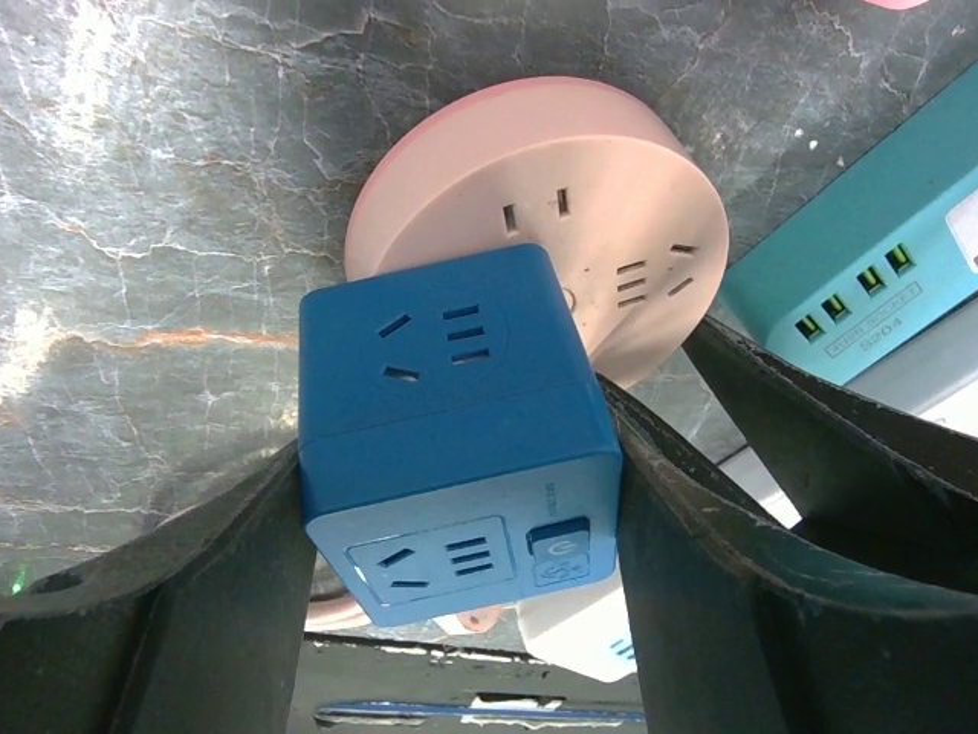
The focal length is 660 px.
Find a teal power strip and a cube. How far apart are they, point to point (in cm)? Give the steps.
Teal power strip: at (948, 230), depth: about 19.0 cm
Cube: at (451, 428), depth: about 12.3 cm
Offset across the image: about 15.0 cm
Depth offset = 19.0 - 12.3 = 6.7 cm
Straight-line distance = sqrt(offset across the image^2 + depth offset^2) = sqrt(15.0^2 + 6.7^2) = 16.4 cm
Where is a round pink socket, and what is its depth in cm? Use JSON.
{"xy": [579, 199], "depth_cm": 15.1}
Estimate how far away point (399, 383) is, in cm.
13.0
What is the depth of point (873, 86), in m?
0.19
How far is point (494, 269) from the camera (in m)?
0.15
